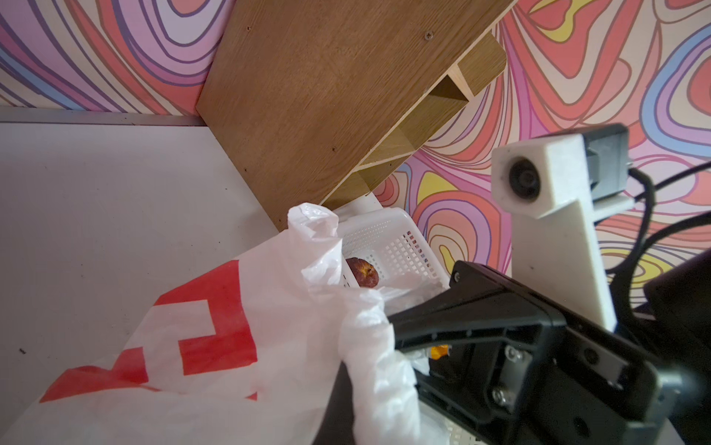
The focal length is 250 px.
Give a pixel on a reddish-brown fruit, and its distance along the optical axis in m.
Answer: (361, 270), 0.369 meters
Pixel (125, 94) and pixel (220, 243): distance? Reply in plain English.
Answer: Straight line: 0.233 meters.
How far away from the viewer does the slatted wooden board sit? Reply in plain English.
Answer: I don't see a slatted wooden board.
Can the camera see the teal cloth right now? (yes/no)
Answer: no
